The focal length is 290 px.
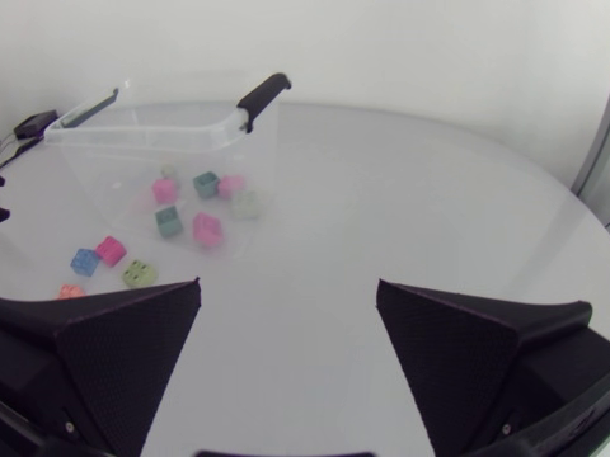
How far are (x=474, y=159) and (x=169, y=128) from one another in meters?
0.558

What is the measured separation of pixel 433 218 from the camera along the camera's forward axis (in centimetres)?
38.7

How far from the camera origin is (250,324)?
27.6 cm

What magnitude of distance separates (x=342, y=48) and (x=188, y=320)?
0.657 m

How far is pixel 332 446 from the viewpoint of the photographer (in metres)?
0.192

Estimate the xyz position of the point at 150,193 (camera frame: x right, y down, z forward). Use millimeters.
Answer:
(-161, -35, 270)

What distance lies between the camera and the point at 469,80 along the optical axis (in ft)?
1.802

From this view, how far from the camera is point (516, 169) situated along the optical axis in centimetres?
49.5

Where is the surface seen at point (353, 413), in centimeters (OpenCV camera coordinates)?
(4.4, 16.2, 21.4)

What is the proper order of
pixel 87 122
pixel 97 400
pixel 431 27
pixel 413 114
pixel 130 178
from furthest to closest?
pixel 413 114, pixel 431 27, pixel 87 122, pixel 130 178, pixel 97 400

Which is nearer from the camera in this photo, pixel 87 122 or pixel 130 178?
pixel 130 178

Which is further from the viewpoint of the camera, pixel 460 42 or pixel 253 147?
pixel 460 42

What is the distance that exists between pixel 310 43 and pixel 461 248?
53.5cm

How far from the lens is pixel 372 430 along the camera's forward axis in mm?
200

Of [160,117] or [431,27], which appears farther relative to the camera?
[431,27]

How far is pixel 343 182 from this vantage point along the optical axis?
0.444 metres

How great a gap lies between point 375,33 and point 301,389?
0.664 metres

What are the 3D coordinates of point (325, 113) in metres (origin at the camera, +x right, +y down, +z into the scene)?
(0.051, -0.267, 0.636)

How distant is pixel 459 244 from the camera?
0.352m

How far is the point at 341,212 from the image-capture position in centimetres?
39.3

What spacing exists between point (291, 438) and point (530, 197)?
55.0cm

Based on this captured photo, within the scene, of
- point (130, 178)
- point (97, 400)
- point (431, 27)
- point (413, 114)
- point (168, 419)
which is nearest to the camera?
point (97, 400)

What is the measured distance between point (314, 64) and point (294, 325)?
0.580 m
